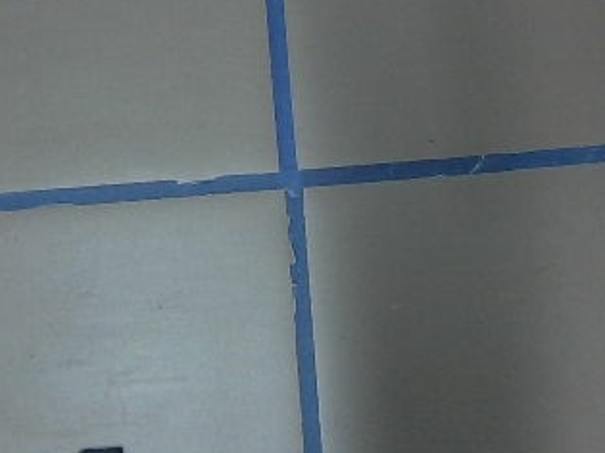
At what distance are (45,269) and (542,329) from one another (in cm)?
27.6

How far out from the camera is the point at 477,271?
19.38 inches

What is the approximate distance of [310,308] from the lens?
49.8 cm

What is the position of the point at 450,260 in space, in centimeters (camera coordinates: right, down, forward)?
(8.1, 1.8, 49.2)

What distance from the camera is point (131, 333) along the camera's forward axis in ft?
1.649

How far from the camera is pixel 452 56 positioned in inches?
19.03

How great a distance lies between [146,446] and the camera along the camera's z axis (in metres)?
0.507

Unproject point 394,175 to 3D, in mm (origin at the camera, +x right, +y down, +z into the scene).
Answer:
(51, -28, 490)

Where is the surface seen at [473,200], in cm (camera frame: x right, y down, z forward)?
(9.4, -1.4, 48.9)

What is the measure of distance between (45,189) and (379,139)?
7.37 inches

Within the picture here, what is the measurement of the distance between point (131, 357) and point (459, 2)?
0.267 m

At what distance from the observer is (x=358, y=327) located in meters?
0.497

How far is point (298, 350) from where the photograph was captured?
500 millimetres

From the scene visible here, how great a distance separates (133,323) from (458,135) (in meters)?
0.207

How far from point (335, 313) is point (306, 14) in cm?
16.6

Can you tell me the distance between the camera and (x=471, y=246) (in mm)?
491

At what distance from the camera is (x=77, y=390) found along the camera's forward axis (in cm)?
50.6

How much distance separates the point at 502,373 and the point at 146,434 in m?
0.199
